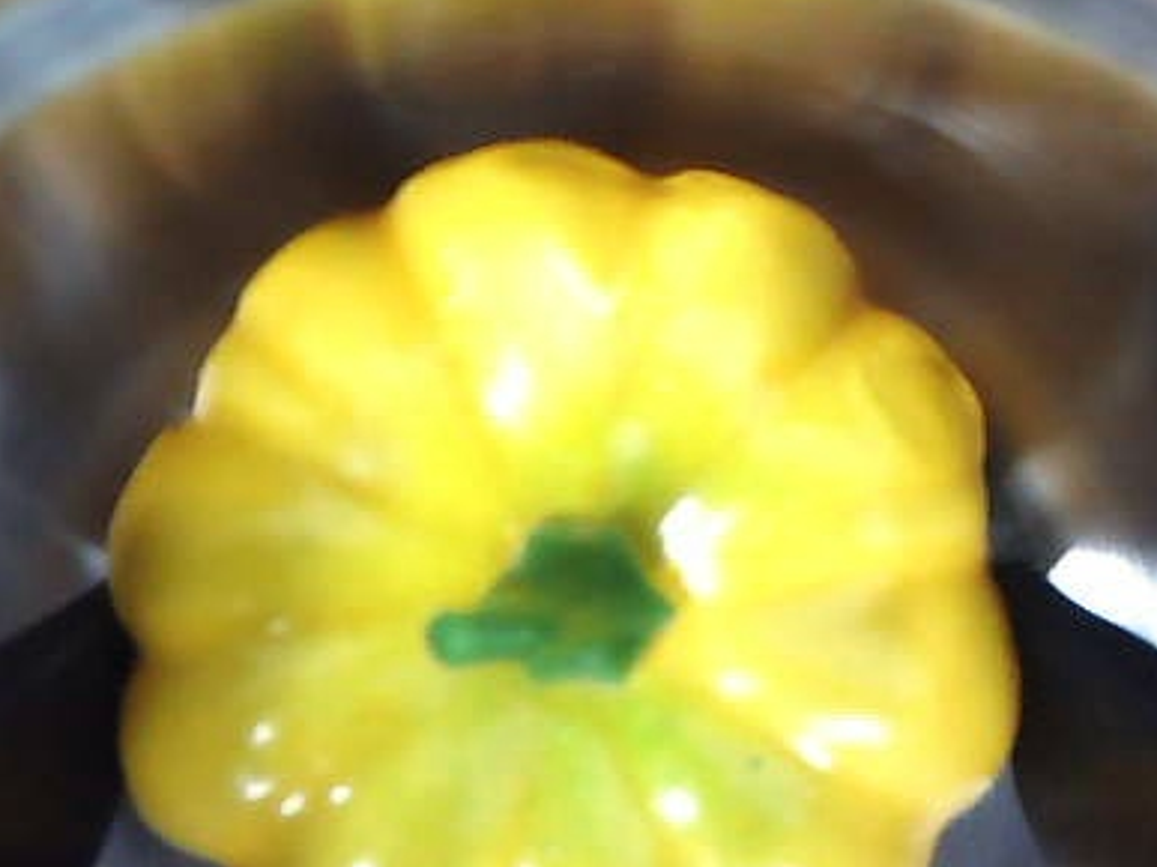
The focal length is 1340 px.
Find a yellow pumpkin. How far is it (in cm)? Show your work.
Pixel: (563, 566)
Edges: (115, 577), (988, 577)
Apparent size = 988 - 115 = 873 px
Actual size ≈ 6.6 cm
Distance = focal length × actual size / apparent size = 1340 × 6.6 / 873 = 10.1 cm
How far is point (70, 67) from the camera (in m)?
0.10
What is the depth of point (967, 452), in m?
0.10
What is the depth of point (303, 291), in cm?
10.3
